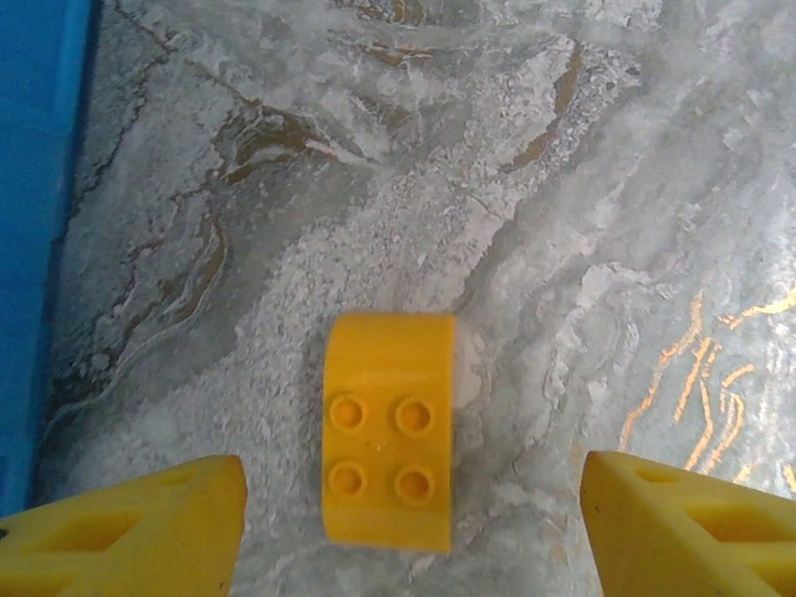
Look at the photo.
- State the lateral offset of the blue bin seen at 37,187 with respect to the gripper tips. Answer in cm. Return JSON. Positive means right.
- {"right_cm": -9.5}
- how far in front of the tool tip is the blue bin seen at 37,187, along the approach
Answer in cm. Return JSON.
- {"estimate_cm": 5.4}
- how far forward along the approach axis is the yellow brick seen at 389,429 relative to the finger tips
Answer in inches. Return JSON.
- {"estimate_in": 0.9}
